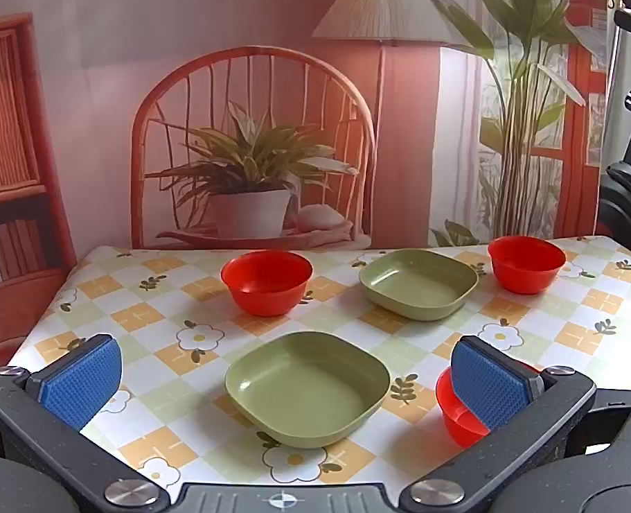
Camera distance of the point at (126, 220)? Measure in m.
0.839 m

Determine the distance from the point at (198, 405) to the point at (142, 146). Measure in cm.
45.2 cm

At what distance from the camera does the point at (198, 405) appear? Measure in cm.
50.2 cm

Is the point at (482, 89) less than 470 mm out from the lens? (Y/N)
N

